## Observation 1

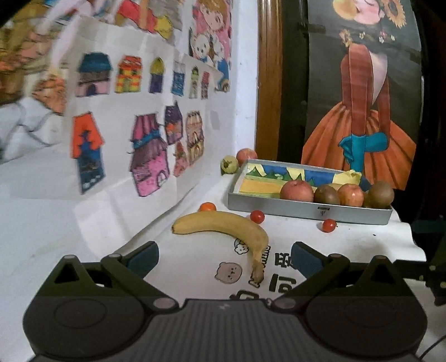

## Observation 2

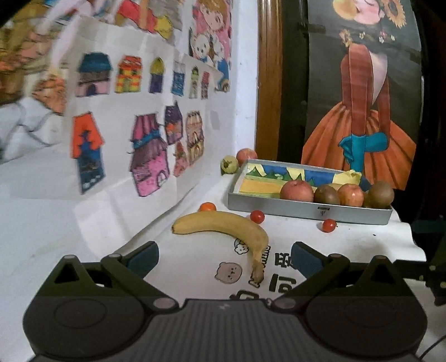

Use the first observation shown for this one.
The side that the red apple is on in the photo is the right.
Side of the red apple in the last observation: right.
